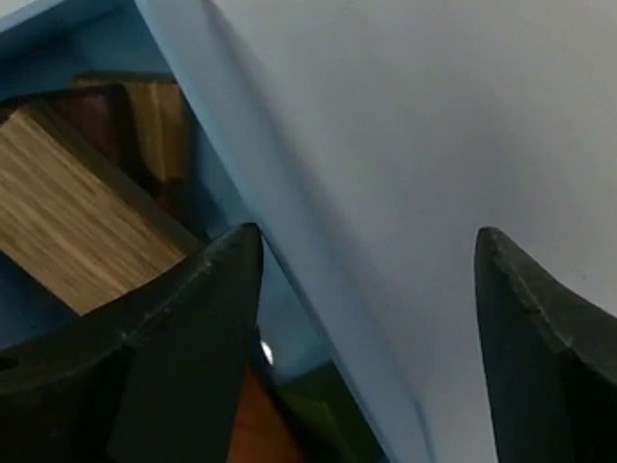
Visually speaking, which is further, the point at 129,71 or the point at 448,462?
the point at 448,462

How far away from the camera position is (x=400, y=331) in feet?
0.774

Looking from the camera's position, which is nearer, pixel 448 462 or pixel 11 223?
pixel 11 223

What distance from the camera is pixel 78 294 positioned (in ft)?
0.591

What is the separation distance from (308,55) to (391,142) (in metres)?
0.037

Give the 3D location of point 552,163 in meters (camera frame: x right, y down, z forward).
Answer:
(0.077, -0.021, 0.213)

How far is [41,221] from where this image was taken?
174 millimetres

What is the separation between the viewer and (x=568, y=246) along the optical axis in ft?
0.731

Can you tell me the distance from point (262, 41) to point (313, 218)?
0.057 meters

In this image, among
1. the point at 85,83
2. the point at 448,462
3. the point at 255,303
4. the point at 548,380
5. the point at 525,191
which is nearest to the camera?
the point at 548,380

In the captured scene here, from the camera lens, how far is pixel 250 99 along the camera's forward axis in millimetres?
207

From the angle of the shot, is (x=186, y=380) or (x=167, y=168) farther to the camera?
(x=167, y=168)

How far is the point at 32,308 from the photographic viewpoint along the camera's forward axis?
0.197 metres

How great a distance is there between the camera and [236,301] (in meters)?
0.131

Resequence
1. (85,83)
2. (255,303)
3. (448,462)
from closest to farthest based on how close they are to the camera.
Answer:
1. (255,303)
2. (85,83)
3. (448,462)

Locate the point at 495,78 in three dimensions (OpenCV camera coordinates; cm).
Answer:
(5.7, -4.6, 20.3)

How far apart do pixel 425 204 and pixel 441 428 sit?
84 millimetres

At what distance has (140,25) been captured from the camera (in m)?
0.201

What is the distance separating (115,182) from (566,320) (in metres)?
0.122

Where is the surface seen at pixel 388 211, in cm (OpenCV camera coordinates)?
(2.5, -0.7, 22.0)

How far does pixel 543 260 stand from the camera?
225 mm

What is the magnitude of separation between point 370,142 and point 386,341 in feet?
0.228

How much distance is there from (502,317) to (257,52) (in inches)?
4.97
